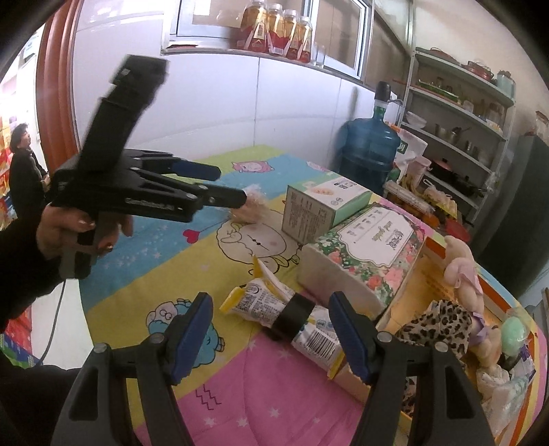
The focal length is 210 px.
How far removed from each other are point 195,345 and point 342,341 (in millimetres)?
69

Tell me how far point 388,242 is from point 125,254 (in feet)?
0.953

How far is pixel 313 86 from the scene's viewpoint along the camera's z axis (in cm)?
57.9

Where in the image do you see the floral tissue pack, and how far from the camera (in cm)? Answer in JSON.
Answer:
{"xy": [363, 257], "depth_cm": 15.8}

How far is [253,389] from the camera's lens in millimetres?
128

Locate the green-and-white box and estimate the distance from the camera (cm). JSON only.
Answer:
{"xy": [318, 209], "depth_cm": 20.6}

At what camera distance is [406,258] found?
166 mm

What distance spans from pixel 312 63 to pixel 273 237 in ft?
2.141

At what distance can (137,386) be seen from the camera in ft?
0.362

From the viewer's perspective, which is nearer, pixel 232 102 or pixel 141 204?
pixel 141 204

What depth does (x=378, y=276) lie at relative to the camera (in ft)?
0.476

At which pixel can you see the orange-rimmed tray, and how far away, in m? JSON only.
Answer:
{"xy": [436, 248], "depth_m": 0.226}

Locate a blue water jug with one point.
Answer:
[369,144]

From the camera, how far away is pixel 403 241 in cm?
17.8

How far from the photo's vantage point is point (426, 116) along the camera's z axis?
133.3 centimetres

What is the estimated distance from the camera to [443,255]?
21.9 centimetres

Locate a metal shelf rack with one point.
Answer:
(460, 113)

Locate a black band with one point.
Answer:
(284, 315)

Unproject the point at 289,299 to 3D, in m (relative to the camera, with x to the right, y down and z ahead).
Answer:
(0.013, 0.046, 0.159)

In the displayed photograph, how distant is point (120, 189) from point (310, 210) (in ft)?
0.572

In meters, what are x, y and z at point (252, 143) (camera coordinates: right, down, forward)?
(-0.057, -0.274, 0.557)

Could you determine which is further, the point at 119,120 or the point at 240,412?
the point at 240,412

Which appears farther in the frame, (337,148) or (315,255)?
(337,148)
